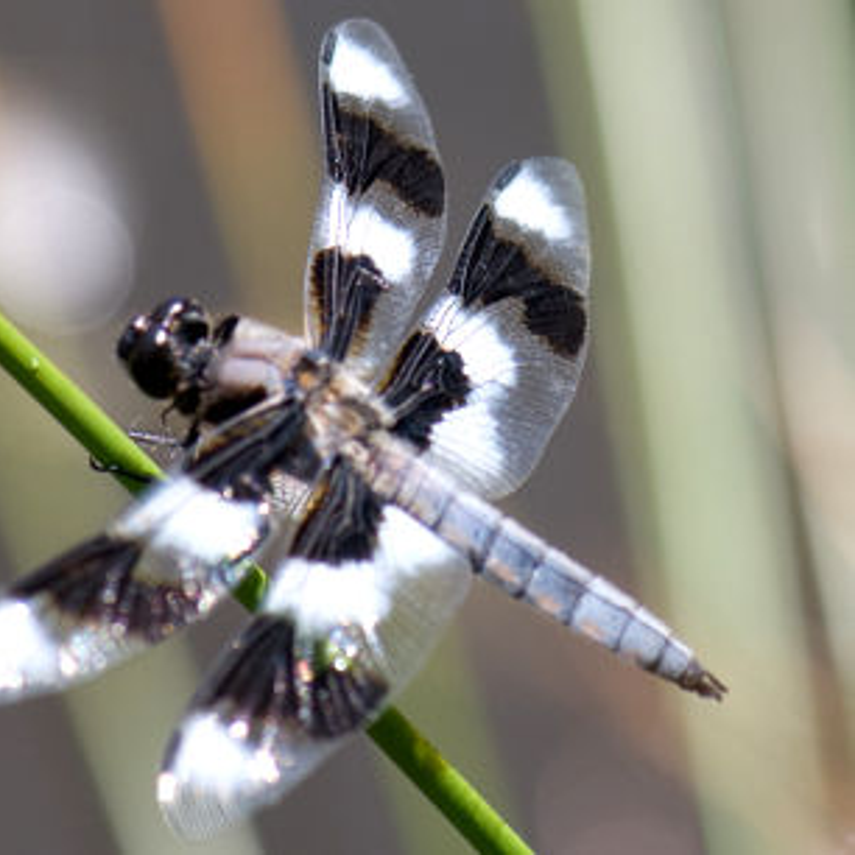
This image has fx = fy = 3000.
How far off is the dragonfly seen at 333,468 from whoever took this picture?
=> Roughly 21.8 centimetres
